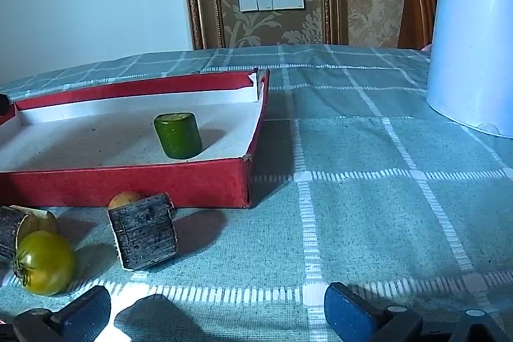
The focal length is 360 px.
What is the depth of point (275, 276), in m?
0.175
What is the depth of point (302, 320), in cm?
15.1
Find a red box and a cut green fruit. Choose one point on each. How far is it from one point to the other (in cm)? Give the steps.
Red box: at (81, 147), depth ≈ 32.6 cm
Cut green fruit: at (177, 129), depth ≈ 26.9 cm
Difference in the image plane ≈ 10.1 cm
Depth difference = 32.6 - 26.9 = 5.7 cm
Distance = √(difference in the image plane² + depth difference²) = √(10.1² + 5.7²) = 11.6 cm
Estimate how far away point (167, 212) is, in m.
0.178
